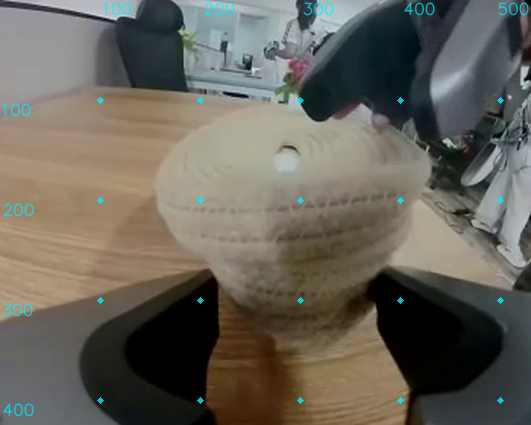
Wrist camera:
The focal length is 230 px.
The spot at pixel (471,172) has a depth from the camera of 1.444 m.
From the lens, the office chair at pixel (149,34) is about 0.776 m away.
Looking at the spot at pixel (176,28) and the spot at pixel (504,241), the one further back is the spot at pixel (504,241).
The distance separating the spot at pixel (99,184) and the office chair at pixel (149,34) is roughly 0.993 m.
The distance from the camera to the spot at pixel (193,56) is 1.453 m.
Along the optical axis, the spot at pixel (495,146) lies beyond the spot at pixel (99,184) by 1.031 m.
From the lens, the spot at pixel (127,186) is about 0.214 m away.
